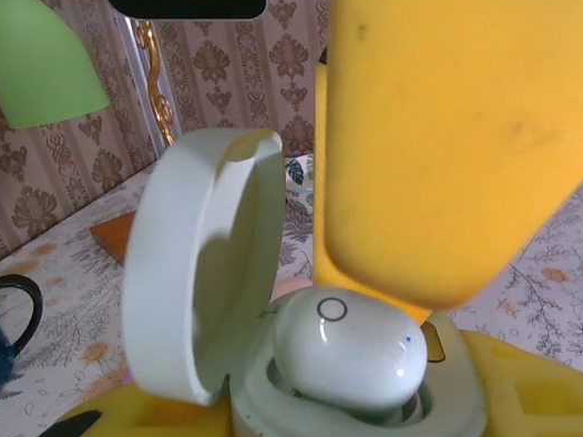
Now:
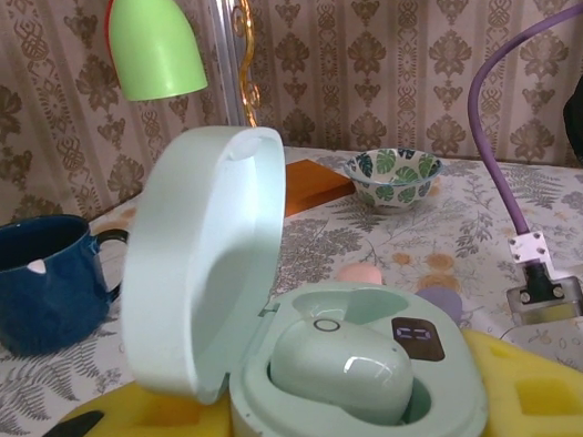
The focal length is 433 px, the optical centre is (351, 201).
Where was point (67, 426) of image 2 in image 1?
on the gripper
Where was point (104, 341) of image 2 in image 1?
[7, 403]
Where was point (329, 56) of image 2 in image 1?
[250, 62]
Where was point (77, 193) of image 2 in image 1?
out of view
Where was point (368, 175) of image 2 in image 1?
[299, 183]
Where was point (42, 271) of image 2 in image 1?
out of view
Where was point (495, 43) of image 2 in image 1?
hidden
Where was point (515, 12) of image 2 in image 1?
hidden
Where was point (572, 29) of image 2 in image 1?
hidden
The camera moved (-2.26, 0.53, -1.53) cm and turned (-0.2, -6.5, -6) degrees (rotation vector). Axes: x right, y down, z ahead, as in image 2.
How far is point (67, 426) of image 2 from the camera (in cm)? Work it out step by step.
Same point in image 1: it moves with the camera, so can't triangulate
Depth by eye ≈ 5.8 cm
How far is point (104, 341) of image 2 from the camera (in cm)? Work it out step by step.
Same point in image 1: (7, 403)
Lens distortion: small
Without the rotation = (7, 403) rotated by (0.2, 6.5, 6) degrees = (64, 354)
Disparity in x = 64 - 104 = -40 px
Pixels from centre = 64 - 351 = -287 px
Depth = (focal length · move right - pixels from centre · move ahead) / disparity = (433 · (-2.26) - (-287) · (-1.53)) / (-40) = (-978.58 - 439.11) / (-40) = -1417.69 / (-40) = 35.4 cm
